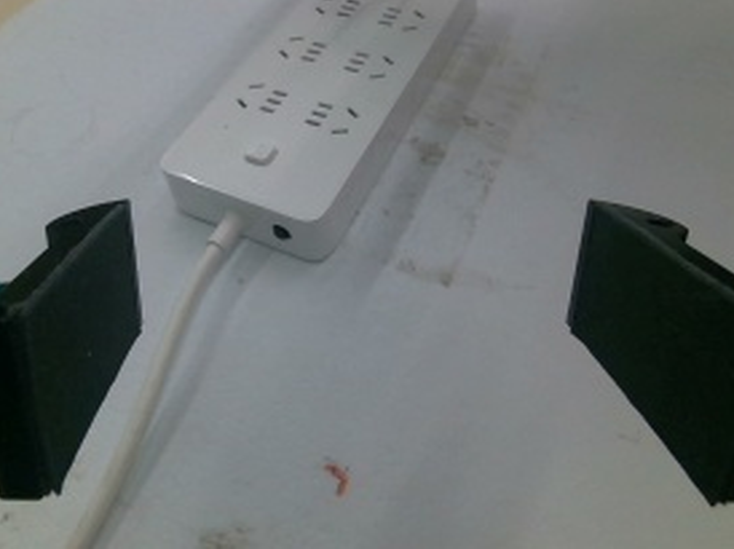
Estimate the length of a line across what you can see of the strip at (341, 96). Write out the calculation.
Actual size ≈ 9.1 cm
Opposite edges: (259, 49), (405, 133)
Apparent size = √((405 − 259)² + (133 − 49)²) = 168 px
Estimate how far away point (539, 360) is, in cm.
22.1
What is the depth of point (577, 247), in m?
0.250
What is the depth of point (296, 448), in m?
0.212
